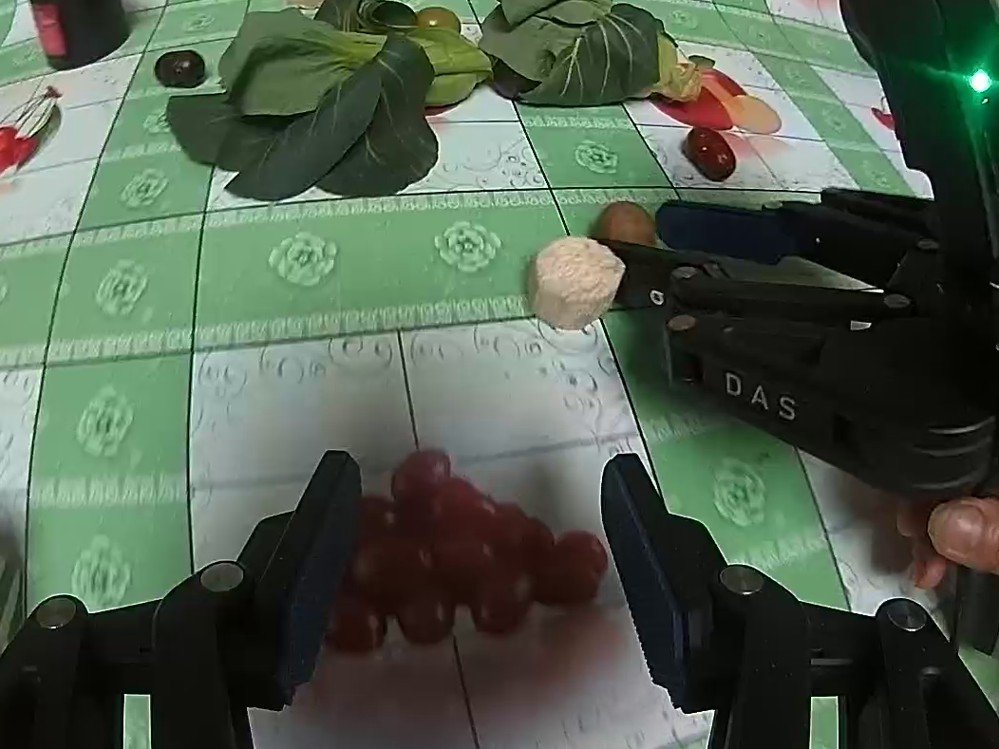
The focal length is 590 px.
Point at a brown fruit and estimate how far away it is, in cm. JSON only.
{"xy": [627, 222], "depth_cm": 19.9}
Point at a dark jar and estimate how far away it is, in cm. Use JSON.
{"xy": [76, 9], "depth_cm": 22.7}
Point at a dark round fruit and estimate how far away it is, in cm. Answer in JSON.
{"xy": [178, 67], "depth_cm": 23.6}
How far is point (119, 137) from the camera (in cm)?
22.4
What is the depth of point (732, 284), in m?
0.146
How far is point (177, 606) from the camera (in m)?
0.068
